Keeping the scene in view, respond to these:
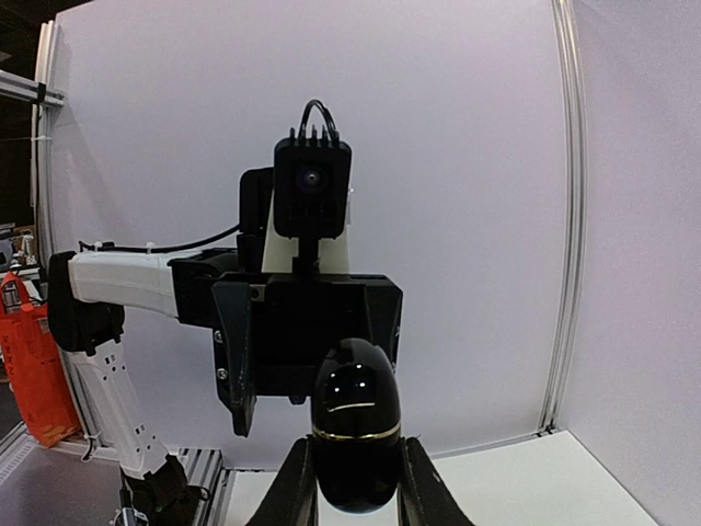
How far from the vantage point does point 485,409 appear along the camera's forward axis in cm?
72.2

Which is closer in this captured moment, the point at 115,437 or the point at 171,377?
the point at 115,437

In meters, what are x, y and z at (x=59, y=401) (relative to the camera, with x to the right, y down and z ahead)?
(-0.653, 0.312, 0.617)

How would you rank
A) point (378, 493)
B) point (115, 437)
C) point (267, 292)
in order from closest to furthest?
1. point (378, 493)
2. point (267, 292)
3. point (115, 437)

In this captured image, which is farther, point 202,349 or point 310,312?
point 202,349

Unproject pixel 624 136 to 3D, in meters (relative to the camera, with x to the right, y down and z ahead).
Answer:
(0.468, -0.215, 0.499)

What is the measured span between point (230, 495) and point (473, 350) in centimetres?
53.4

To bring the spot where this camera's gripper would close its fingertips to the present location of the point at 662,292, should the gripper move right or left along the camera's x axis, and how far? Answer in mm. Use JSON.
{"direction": "right", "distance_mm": 483}

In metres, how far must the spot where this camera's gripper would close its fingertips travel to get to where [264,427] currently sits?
0.67

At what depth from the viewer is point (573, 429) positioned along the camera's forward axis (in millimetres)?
654

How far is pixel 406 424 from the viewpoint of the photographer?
705 mm

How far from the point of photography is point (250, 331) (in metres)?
0.16

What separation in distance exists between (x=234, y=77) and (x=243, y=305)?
52.8 cm

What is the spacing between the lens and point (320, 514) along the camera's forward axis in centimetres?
52.1

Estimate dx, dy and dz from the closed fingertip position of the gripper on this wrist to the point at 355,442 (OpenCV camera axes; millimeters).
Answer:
(0, -13, -16)

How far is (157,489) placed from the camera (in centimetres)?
40.2

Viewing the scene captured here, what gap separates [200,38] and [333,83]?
25.1 centimetres

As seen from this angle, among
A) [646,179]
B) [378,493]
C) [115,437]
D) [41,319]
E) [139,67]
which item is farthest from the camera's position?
[41,319]

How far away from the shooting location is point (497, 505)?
1.657 feet

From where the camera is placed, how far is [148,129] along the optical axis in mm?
553

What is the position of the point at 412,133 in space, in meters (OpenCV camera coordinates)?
(0.102, -0.218, 0.604)

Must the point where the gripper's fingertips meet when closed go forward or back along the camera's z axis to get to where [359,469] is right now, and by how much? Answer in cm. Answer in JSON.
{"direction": "back", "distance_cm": 1.7}

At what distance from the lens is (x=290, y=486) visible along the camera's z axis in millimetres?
69

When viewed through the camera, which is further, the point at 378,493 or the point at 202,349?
the point at 202,349

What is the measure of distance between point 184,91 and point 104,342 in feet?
1.39

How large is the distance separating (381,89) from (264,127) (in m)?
0.21

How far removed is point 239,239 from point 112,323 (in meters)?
0.27
